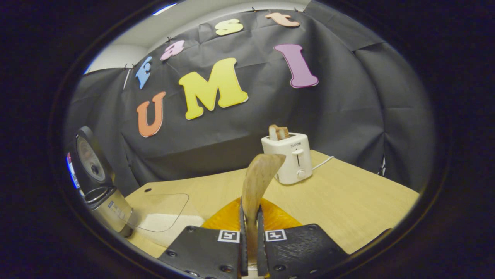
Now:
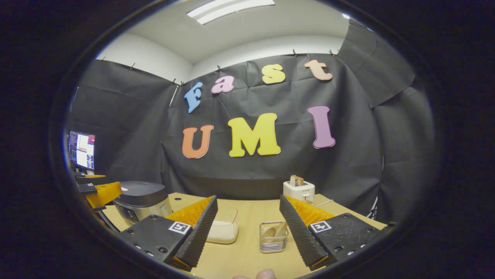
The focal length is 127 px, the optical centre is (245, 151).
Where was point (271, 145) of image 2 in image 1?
[234, 92]
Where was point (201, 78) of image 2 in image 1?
[151, 53]
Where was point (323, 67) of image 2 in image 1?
[287, 18]
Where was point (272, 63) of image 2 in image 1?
[227, 19]
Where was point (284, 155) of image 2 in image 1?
[254, 102]
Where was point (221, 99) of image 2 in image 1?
[171, 62]
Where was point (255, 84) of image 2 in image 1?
[207, 39]
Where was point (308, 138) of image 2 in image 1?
[281, 77]
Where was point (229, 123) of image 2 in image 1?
[180, 82]
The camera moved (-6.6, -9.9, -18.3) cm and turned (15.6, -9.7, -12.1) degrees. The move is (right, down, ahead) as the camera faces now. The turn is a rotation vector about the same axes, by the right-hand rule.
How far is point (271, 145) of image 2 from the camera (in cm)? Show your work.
Same point in image 1: (234, 92)
Lens distortion: too large to triangulate
Estimated depth ≈ 76.5 cm
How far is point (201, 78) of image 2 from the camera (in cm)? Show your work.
Same point in image 1: (151, 53)
Lens distortion: too large to triangulate
Estimated depth ≈ 117.7 cm
